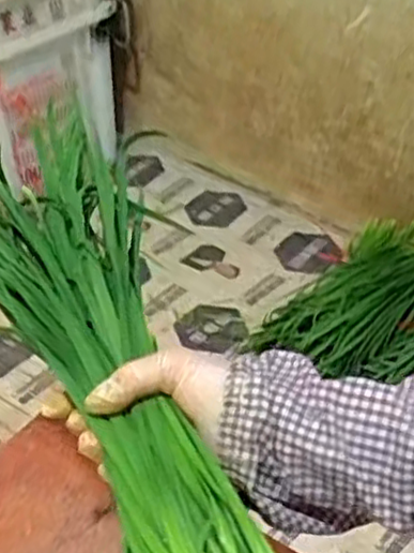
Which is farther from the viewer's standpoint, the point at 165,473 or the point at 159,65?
the point at 159,65

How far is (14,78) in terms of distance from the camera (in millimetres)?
1414

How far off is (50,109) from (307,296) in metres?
0.63

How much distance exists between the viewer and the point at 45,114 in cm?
148.4

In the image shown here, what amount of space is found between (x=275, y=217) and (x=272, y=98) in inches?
8.89

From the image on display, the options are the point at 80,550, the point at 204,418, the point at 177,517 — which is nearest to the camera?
the point at 177,517

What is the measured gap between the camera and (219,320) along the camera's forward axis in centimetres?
136.7

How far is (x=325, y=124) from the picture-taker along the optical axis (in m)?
1.41

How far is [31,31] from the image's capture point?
1.39 metres

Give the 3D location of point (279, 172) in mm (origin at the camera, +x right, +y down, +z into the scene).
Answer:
(147, -207, 1596)

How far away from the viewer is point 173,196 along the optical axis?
164.5 centimetres

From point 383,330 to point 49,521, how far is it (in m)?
0.68

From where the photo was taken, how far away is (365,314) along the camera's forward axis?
115.4cm

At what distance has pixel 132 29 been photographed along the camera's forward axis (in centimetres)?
158.5

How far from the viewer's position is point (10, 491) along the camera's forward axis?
0.66 metres

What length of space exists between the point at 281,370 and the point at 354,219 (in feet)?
3.51

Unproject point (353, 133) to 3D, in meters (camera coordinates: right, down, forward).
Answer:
(0.252, -0.241, 1.366)

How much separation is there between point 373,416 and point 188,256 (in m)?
1.08

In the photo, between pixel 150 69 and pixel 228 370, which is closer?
pixel 228 370

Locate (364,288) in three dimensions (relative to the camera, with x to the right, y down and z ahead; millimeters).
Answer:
(241, 21, 1181)

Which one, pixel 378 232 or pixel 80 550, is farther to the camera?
pixel 378 232

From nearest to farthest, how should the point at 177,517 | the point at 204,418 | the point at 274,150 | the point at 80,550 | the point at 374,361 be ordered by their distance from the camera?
the point at 177,517 → the point at 204,418 → the point at 80,550 → the point at 374,361 → the point at 274,150

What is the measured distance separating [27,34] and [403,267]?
75.6 cm
